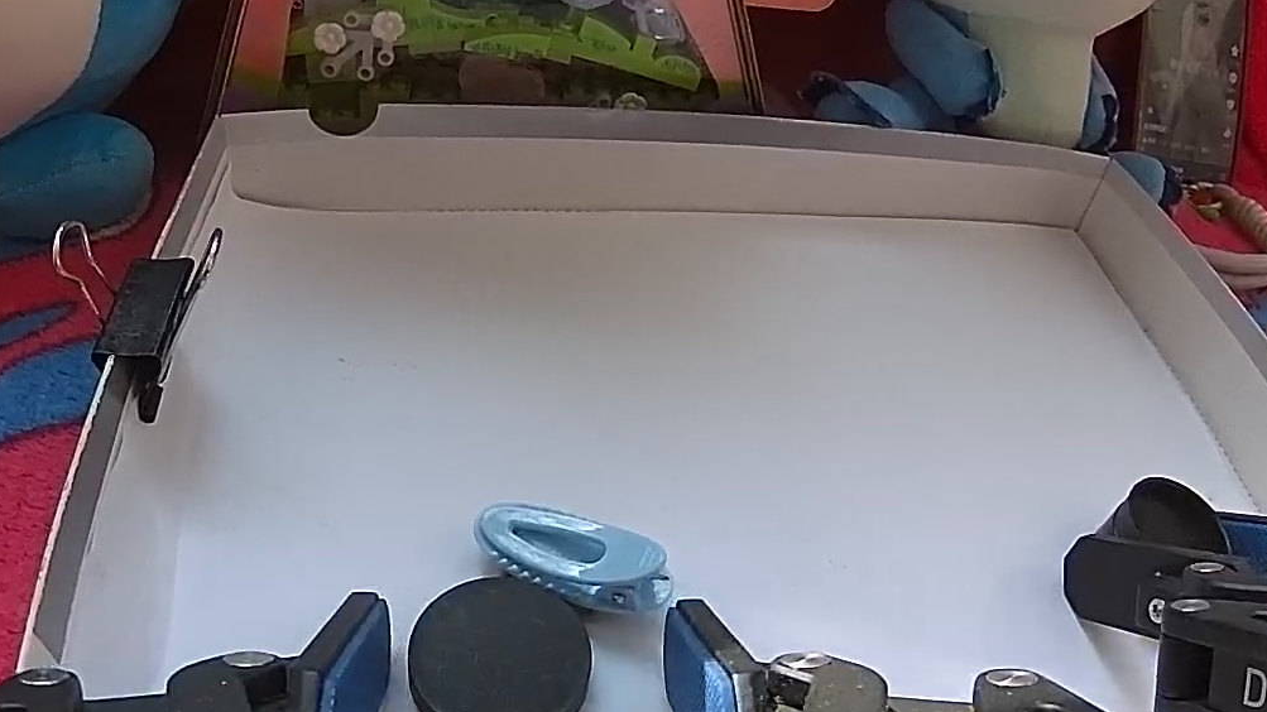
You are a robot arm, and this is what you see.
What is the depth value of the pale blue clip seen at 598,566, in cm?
17.5 cm

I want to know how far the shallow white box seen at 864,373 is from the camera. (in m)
0.239 m

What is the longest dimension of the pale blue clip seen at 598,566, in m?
0.039 m

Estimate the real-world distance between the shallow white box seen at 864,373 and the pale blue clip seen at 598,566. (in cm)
10.6 cm

